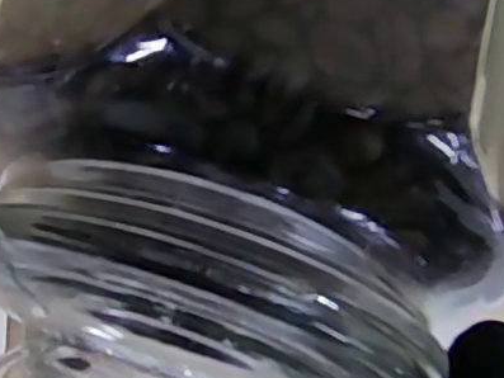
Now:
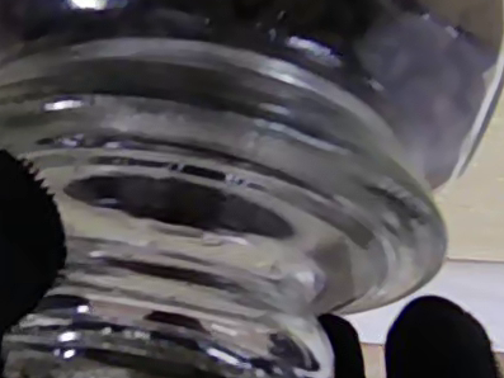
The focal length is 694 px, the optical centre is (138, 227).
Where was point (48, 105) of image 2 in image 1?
moved
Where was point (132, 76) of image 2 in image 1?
moved
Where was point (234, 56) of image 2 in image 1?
moved
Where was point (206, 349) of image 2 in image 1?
moved
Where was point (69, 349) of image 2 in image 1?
moved
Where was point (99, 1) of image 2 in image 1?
moved
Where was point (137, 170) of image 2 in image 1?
moved
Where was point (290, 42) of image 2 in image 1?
moved
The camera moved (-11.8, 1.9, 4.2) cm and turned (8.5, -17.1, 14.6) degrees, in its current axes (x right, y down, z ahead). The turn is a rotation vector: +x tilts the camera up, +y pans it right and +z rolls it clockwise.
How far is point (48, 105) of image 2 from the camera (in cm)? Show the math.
In image 1: it moved, so can't triangulate
Depth by eye ≈ 10.9 cm
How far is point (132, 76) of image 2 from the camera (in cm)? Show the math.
In image 1: it moved, so can't triangulate
Depth by eye ≈ 10.5 cm
